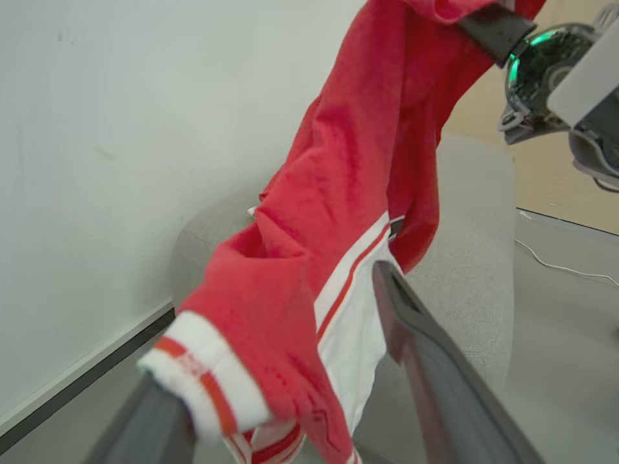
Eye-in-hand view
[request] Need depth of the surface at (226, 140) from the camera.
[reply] 29.4 inches
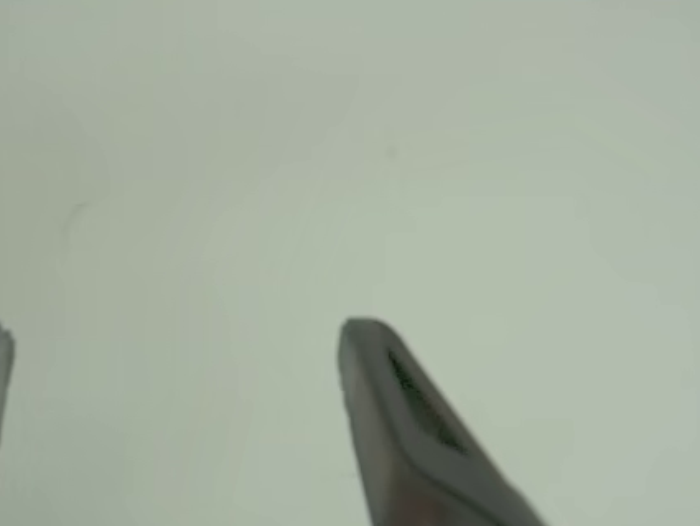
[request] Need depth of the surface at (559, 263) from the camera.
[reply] 27.2 inches
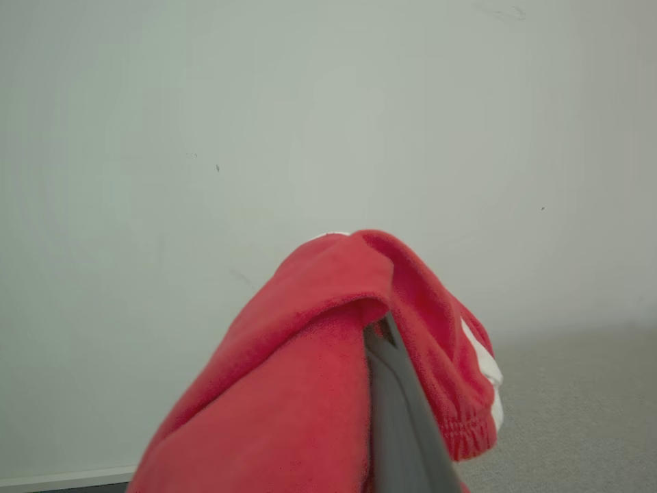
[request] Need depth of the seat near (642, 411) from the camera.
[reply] 12.7 inches
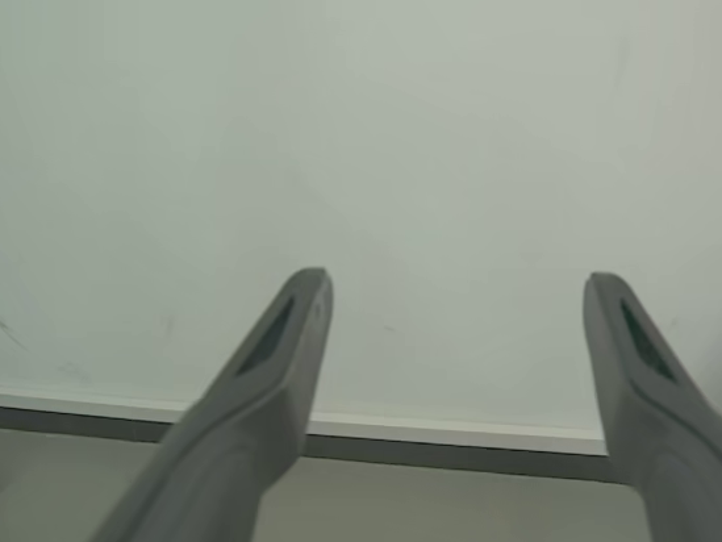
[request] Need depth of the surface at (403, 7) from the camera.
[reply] 22.1 inches
